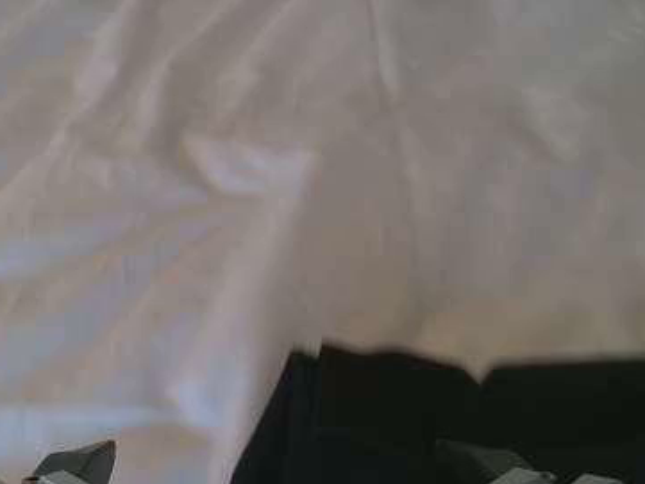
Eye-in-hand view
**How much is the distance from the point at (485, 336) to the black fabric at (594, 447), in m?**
They're about 0.068 m apart.

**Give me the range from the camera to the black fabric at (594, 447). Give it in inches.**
Estimated at 9.8 in.

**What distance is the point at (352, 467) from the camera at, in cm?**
That's 22.7 cm.

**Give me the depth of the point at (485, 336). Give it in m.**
Approximately 0.305 m.

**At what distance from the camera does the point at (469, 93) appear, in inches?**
Close to 17.8 in.

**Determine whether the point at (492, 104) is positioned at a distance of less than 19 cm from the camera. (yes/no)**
No.

